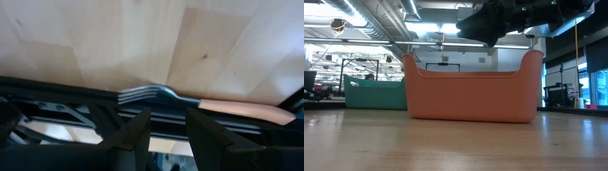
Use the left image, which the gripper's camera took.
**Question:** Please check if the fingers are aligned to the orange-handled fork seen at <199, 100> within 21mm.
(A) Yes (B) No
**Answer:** B

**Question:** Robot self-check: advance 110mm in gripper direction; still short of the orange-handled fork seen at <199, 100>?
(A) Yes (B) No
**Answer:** B

